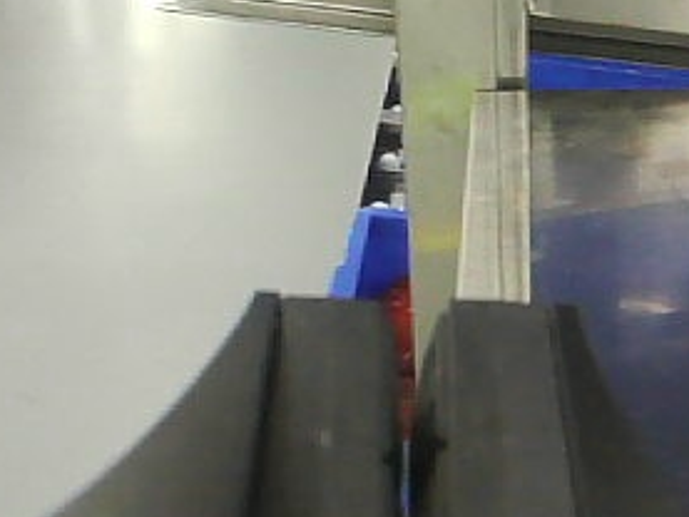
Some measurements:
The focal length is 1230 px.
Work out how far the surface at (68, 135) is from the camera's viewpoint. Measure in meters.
2.15
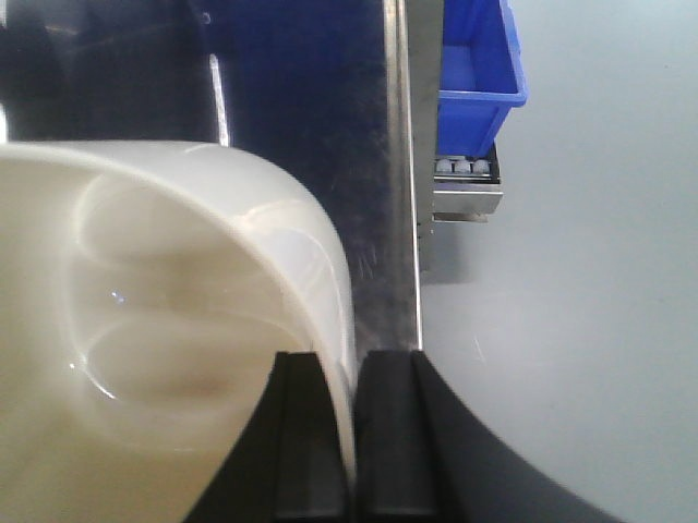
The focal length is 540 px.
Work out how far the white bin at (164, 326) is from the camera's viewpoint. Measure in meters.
0.17
